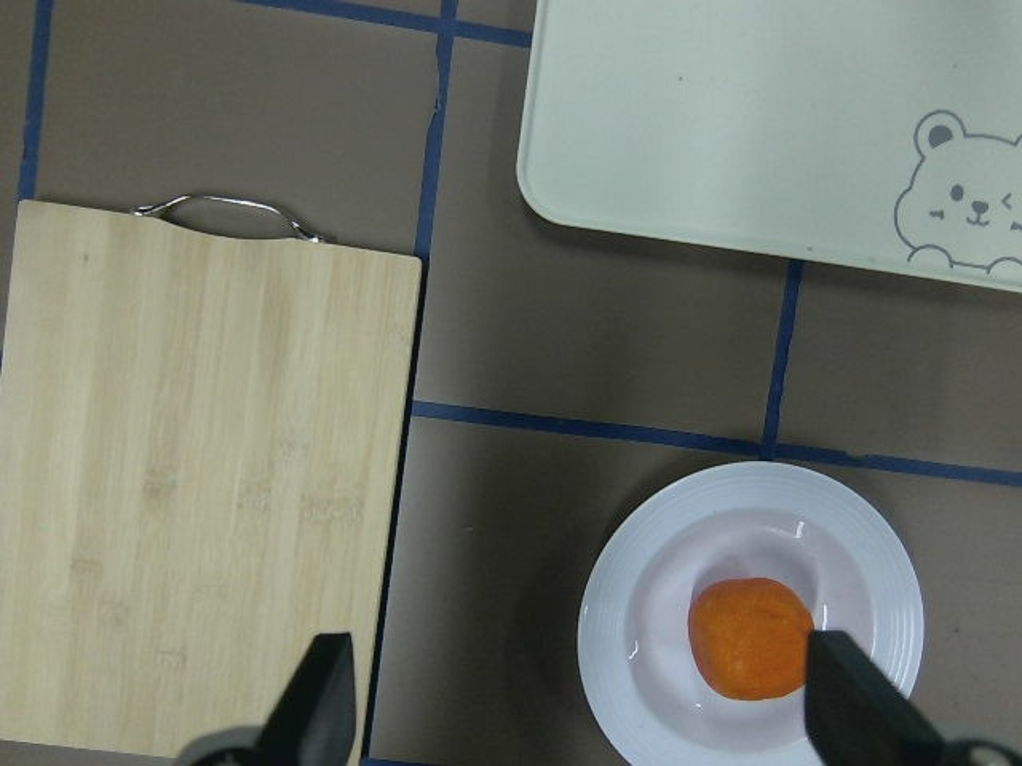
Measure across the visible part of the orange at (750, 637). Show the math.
Physical span ≈ 6.9 cm
Edges: (750, 580), (750, 699)
Span in pixels = 699 - 580 = 119 px
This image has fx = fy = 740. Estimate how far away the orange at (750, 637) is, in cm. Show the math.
Depth = focal length * physical span / span in pixels = 740 * 6.9 / 119 = 42.9 cm
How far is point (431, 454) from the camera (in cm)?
47.9
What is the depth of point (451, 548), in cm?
48.4
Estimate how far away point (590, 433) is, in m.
0.485
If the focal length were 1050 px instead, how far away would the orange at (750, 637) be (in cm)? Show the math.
Depth = focal length * physical span / span in pixels = 1050 * 6.9 / 119 = 60.9 cm
